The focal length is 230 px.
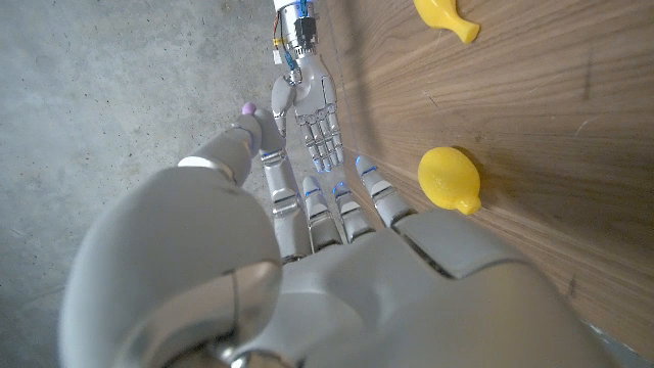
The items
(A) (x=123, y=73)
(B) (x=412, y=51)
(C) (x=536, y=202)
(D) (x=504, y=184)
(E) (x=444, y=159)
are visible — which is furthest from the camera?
(A) (x=123, y=73)

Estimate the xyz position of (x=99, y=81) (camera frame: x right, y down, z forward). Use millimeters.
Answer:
(-758, -338, 781)

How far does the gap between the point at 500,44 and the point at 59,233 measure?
4.254 feet

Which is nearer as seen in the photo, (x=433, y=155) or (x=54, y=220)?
(x=433, y=155)

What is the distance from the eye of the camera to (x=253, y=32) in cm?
84.9

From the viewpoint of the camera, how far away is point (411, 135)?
14.59 inches

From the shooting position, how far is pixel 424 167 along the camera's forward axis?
0.888ft

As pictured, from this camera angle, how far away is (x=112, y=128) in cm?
80.8

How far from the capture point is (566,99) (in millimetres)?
162

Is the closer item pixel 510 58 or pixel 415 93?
pixel 510 58

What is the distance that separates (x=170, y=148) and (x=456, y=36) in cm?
93.2

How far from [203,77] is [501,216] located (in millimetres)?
953

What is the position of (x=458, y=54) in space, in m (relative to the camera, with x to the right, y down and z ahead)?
(0.144, -0.130, 0.241)

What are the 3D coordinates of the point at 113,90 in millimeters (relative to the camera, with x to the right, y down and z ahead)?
(-720, -314, 793)

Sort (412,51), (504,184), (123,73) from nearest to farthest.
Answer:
(504,184)
(412,51)
(123,73)

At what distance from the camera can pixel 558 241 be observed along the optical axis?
0.192 metres

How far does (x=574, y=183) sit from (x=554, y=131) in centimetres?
3.8

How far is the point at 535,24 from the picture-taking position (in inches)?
6.60

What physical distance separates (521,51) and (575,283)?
0.584 feet

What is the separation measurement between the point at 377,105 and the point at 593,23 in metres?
0.336

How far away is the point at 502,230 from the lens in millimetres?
244

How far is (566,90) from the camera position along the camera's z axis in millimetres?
161

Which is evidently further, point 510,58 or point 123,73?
point 123,73
